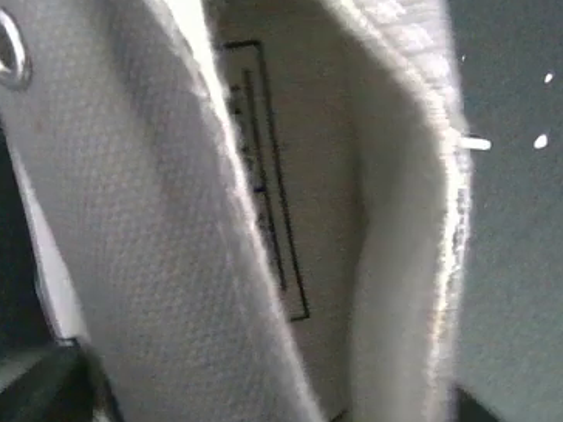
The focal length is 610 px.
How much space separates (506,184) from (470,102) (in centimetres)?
2.6

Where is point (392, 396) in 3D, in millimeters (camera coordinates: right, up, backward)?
(15, -25, -87)

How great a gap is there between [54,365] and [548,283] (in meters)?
0.144

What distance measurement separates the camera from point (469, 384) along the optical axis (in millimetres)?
169

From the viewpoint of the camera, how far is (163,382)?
0.250 feet

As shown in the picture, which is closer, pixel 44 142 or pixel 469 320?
pixel 44 142

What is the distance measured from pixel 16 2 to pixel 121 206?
24 millimetres

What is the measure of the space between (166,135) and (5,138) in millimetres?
57

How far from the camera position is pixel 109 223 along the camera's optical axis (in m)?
0.068

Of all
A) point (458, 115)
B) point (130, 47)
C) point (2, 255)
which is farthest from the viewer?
point (458, 115)

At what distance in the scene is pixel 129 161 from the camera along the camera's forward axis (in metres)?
0.062

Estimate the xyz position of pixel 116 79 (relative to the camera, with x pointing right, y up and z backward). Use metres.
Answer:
(-0.017, 0.013, -0.059)

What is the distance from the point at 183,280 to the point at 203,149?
0.055 feet

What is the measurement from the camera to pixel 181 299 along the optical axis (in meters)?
0.070

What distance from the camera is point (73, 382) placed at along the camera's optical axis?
8.3cm

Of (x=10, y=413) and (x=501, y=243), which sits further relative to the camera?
(x=501, y=243)

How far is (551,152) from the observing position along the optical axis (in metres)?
0.172

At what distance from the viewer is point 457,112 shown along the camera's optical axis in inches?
6.03

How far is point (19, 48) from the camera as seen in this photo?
0.198 ft

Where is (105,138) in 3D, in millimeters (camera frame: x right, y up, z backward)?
(-18, 8, -62)

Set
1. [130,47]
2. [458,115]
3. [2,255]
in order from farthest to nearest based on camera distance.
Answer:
[458,115]
[2,255]
[130,47]

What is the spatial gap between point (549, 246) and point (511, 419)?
5.0 centimetres

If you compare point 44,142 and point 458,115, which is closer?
point 44,142
